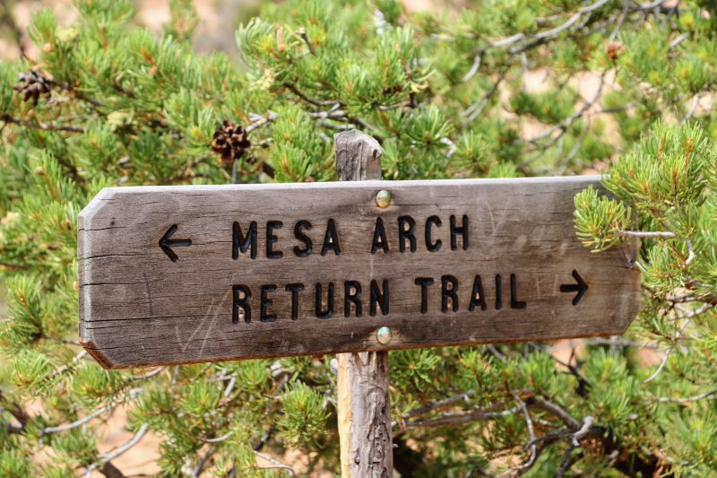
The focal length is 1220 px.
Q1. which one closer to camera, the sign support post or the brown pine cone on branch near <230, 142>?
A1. The sign support post

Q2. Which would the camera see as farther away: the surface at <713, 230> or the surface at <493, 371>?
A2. The surface at <493, 371>

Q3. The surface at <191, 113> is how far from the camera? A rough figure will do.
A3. About 138 cm

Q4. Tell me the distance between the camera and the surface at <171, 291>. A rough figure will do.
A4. About 107 cm

